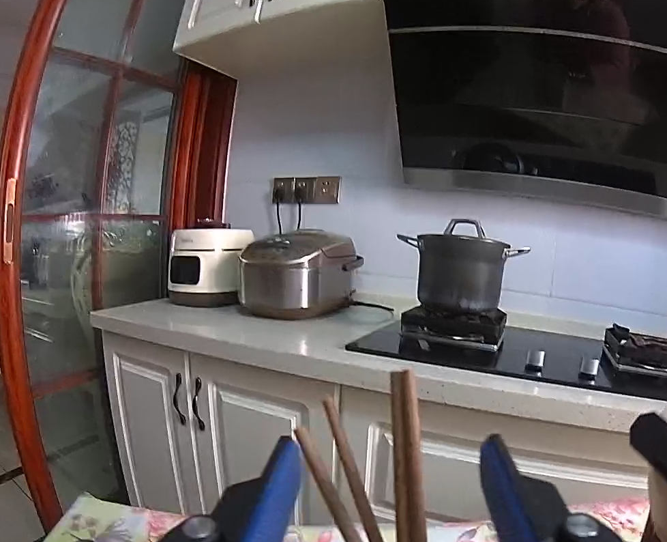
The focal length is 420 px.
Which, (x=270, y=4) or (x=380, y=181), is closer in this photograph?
(x=270, y=4)

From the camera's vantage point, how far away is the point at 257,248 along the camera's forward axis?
42.54 inches

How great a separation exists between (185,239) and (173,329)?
1.150ft

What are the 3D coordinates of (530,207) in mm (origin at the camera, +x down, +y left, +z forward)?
(-195, -546, 1095)

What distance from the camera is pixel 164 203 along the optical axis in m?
1.490

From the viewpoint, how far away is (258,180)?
1.507 metres

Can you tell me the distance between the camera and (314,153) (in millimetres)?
1398

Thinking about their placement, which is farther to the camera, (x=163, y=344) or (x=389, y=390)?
(x=163, y=344)

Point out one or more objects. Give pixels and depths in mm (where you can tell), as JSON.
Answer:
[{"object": "kitchen counter", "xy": [271, 330], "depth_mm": 935}, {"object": "red-framed glass door", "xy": [73, 248]}, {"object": "pot", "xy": [464, 269], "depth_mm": 838}]

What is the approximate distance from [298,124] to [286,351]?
3.079 feet

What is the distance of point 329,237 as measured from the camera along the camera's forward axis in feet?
3.695

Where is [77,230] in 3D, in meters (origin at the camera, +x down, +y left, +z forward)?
(-0.161, 0.819, 1.166)

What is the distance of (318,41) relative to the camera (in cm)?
118.2

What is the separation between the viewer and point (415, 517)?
0.134 m

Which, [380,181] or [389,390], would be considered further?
[380,181]

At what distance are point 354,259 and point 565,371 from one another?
65.6cm

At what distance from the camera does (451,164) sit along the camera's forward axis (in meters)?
1.074

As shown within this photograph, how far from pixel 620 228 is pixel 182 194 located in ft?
4.805
